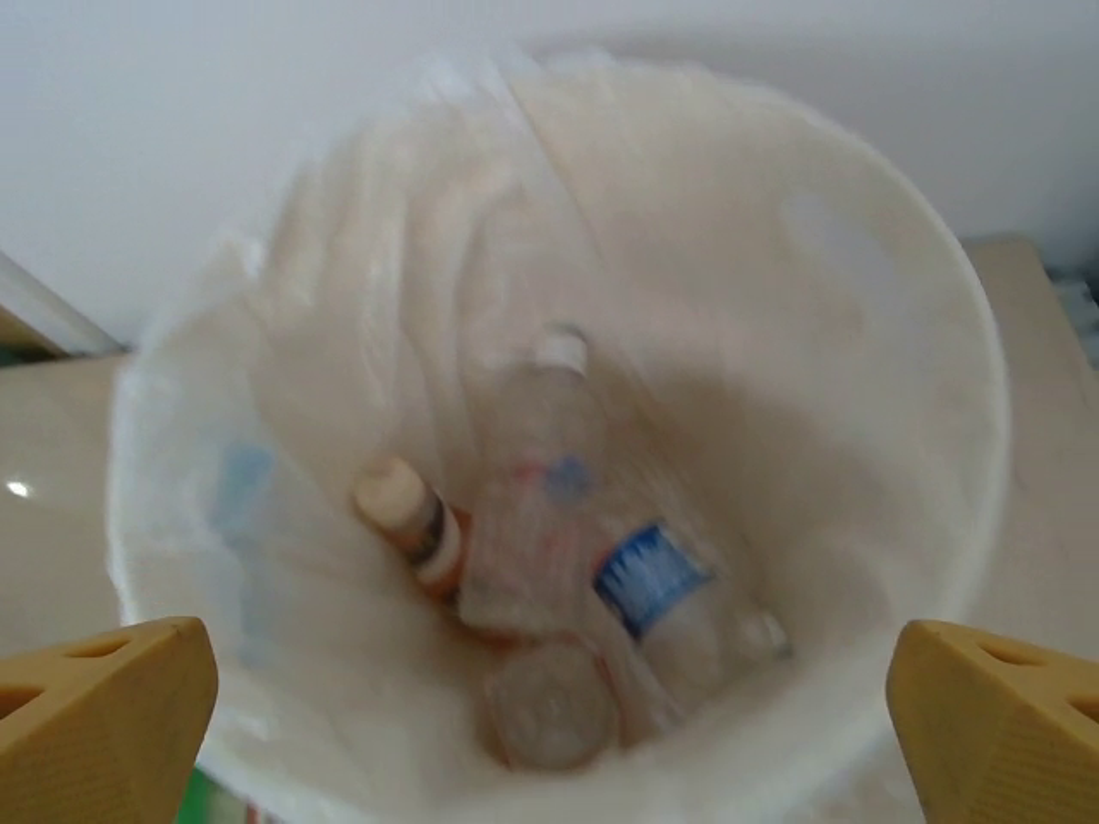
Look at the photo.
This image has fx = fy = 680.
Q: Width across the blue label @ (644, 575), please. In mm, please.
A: 48
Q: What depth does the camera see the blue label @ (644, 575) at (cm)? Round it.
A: 35
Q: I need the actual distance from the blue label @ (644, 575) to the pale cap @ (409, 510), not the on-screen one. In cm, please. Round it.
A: 13
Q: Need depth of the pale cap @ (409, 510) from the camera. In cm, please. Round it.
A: 34
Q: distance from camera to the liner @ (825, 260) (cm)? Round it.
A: 25
